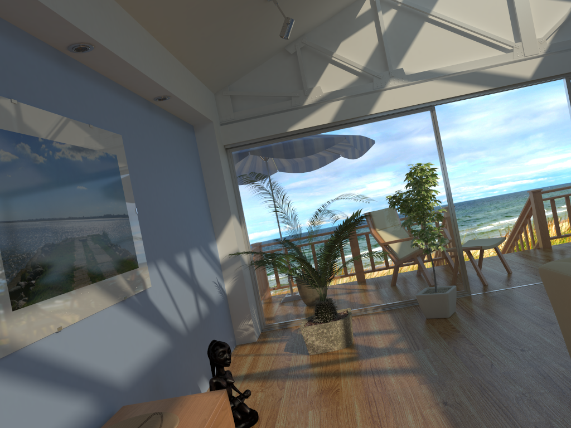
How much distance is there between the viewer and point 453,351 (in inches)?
138

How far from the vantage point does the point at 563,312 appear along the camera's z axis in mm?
2644

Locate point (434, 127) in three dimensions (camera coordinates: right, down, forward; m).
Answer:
(1.53, -0.89, 5.06)

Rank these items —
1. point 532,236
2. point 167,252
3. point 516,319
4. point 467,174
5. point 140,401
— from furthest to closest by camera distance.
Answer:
point 467,174
point 532,236
point 516,319
point 167,252
point 140,401

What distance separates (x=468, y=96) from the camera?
4.95 m

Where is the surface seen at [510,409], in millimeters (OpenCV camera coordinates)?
(1138, 991, 2500)

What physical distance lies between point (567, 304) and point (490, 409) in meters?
0.67

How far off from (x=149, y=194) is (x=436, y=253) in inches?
122

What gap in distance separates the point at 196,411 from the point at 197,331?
5.61ft

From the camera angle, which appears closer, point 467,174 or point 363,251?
point 363,251

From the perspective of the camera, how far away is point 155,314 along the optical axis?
3.00 meters

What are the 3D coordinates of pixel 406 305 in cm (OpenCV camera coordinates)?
(125, 94, 511)

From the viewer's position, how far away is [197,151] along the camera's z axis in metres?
4.83

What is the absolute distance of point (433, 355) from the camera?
11.5ft

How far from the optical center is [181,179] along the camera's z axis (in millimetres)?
4100

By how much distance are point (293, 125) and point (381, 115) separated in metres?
0.90

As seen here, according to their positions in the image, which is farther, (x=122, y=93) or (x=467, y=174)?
(x=467, y=174)

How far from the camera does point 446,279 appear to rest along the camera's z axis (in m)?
5.09

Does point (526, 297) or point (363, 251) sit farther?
point (363, 251)

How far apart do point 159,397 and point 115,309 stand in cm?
66

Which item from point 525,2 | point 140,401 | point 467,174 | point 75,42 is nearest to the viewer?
point 75,42

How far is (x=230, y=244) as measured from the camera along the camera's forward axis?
4.86 metres

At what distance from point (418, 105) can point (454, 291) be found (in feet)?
6.18
